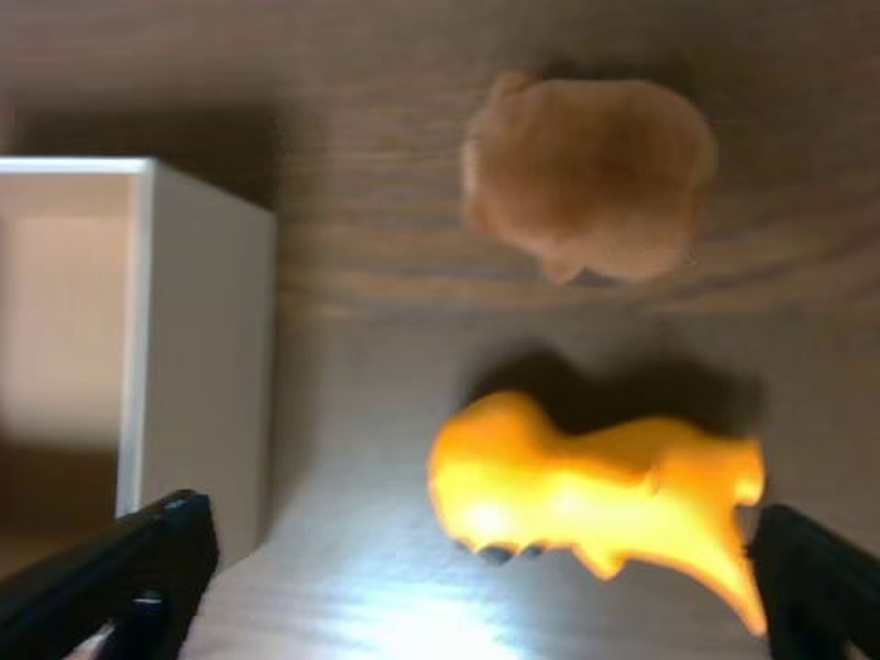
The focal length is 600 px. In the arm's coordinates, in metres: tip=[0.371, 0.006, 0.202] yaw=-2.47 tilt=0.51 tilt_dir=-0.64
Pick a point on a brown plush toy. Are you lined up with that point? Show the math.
Brown plush toy: at (587, 149)
Spot straight below the gripper: (533, 435)
Offset right in the picture ≈ 0.023 m
Offset up in the picture ≈ 0.114 m
Picture right, in the arm's axes = (cos(yaw), sin(yaw)) = (cos(-2.47), sin(-2.47)) = (-0.783, -0.622)
Picture up, in the arm's axes = (-sin(yaw), cos(yaw)) = (0.622, -0.783)
Move = offset right × picture right + offset up × picture up = 0.023 × (-0.783, -0.622) + 0.114 × (0.622, -0.783) = (0.053, -0.104) m
Target = tip + move = (0.371, 0.006) + (0.053, -0.104) = (0.424, -0.098) m
Length of the move = √(0.053² + (-0.104)²) = 0.117 m
Lined up (within 0.02 m)? 0.117 ≥ 0.02, so no
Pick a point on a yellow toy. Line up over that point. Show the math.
Yellow toy: at (620, 494)
Spot straight below the gripper: (533, 435)
Offset right in the picture ≈ 0.035 m
Offset up in the picture ≈ -0.020 m
Picture right, in the arm's axes = (cos(yaw), sin(yaw)) = (cos(-2.47), sin(-2.47)) = (-0.783, -0.622)
Picture up, in the arm's axes = (-sin(yaw), cos(yaw)) = (0.622, -0.783)
Move = offset right × picture right + offset up × picture up = 0.035 × (-0.783, -0.622) + (-0.020) × (0.622, -0.783) = (-0.040, -0.006) m
Target = tip + move = (0.371, 0.006) + (-0.040, -0.006) = (0.331, 0.000) m
Length of the move = √((-0.040)² + (-0.006)²) = 0.040 m
Lined up already (within 0.02 m)? 0.040 ≥ 0.02, so no
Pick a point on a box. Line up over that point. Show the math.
Box: at (87, 266)
Spot straight below the gripper: (533, 435)
Offset right in the picture ≈ -0.259 m
Offset up in the picture ≈ 0.084 m
Picture right, in the arm's axes = (cos(yaw), sin(yaw)) = (cos(-2.47), sin(-2.47)) = (-0.783, -0.622)
Picture up, in the arm's axes = (-sin(yaw), cos(yaw)) = (0.622, -0.783)
Move = offset right × picture right + offset up × picture up = -0.259 × (-0.783, -0.622) + 0.084 × (0.622, -0.783) = (0.255, 0.095) m
Target = tip + move = (0.371, 0.006) + (0.255, 0.095) = (0.626, 0.101) m
Length of the move = √(0.255² + 0.095²) = 0.272 m
Lined up already (within 0.02 m)? 0.272 ≥ 0.02, so no
